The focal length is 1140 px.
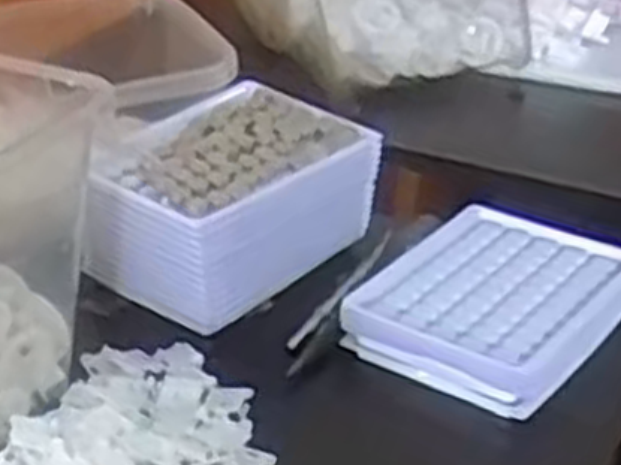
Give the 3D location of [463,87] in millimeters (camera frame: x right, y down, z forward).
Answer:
(104, -100, 826)

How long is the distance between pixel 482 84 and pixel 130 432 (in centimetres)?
44.6

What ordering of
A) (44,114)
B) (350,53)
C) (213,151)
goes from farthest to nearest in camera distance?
(350,53), (213,151), (44,114)

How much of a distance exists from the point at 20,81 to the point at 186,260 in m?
0.121

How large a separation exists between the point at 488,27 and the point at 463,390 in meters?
0.384

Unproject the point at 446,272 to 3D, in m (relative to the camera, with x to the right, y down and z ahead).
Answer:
(0.067, 0.021, 0.582)

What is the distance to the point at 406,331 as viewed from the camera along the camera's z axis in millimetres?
535

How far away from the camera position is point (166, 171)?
0.555 m

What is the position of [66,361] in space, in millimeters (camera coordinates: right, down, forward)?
(-113, 59, 518)

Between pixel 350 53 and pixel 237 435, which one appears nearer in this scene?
pixel 237 435

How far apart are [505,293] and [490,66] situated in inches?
12.10

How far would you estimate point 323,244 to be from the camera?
0.612 m

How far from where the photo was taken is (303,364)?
541 mm

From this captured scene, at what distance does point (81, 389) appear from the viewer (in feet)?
1.695

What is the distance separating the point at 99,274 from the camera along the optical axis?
600 mm

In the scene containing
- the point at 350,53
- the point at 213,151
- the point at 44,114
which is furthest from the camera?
the point at 350,53

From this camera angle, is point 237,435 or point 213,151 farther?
point 213,151

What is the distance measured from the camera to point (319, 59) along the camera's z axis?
81.3cm

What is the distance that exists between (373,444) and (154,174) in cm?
16.7

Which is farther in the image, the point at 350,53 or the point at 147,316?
the point at 350,53

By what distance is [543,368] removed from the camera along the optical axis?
20.35 inches

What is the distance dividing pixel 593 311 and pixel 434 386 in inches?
3.39

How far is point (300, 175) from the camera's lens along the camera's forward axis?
56.9 cm
